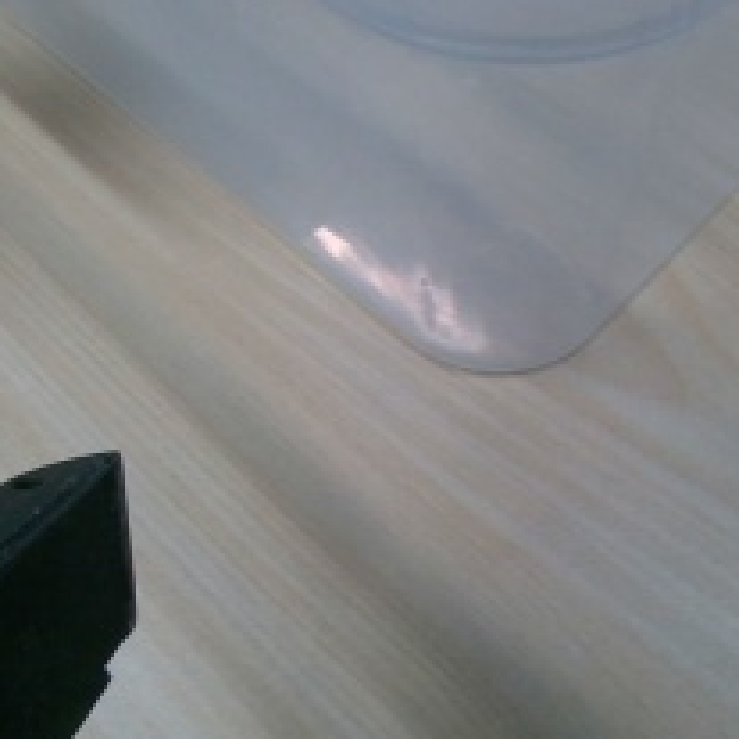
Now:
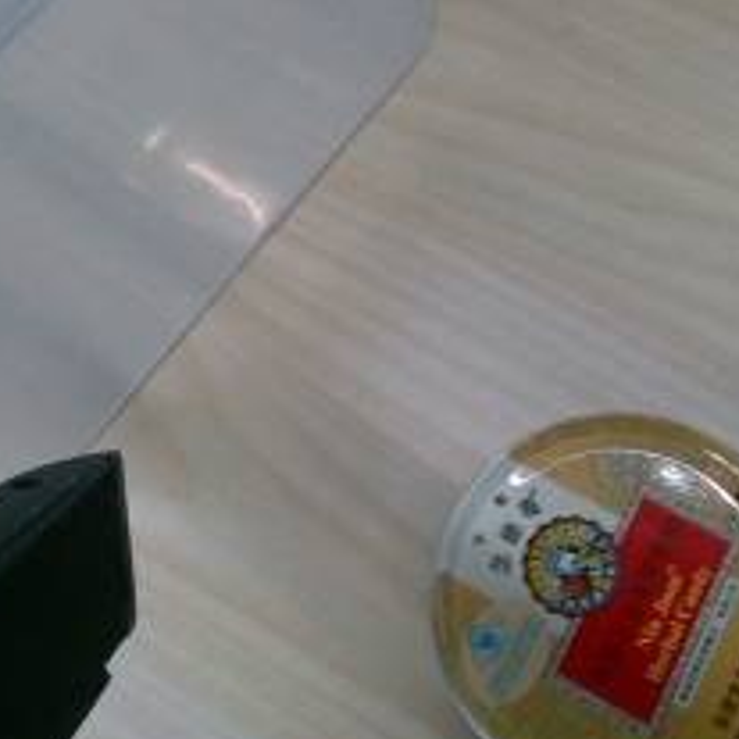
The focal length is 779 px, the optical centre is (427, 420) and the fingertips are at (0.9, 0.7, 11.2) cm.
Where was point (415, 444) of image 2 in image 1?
out of view
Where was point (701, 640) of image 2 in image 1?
out of view
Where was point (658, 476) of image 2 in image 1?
out of view
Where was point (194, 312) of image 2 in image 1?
[676, 243]
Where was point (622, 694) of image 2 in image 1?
out of view
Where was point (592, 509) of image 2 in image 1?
out of view
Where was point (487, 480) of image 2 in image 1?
out of view
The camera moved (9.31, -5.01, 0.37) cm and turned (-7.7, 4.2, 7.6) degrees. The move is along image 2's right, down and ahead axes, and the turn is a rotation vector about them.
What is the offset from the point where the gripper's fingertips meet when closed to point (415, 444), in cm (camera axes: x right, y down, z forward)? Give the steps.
Same point in image 1: out of view, so can't triangulate
Depth by eye ≈ 17.2 cm
Right of the camera = (x - centre x) × depth / focal length = (415 - 427) × 17.2 / 779 = -0.3 cm
Down from the camera = (y - centre y) × depth / focal length = (444 - 420) × 17.2 / 779 = 0.5 cm
Offset = (right, down, depth) - fingertips = (-0.3, 0.5, 17.2) - (0.9, 0.7, 11.2) = (-1.2, -0.2, 6.0) cm
Between the fingers? no
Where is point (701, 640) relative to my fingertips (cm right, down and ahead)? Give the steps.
Same point in image 1: out of view, so can't triangulate
Depth by eye ≈ 13.7 cm
Right of the camera = (x - centre x) × depth / focal length = (701 - 427) × 13.7 / 779 = 4.8 cm
Down from the camera = (y - centre y) × depth / focal length = (640 - 420) × 13.7 / 779 = 3.9 cm
Offset = (right, down, depth) - fingertips = (4.8, 3.9, 13.7) - (0.9, 0.7, 11.2) = (3.9, 3.2, 2.5) cm
Between the fingers? no
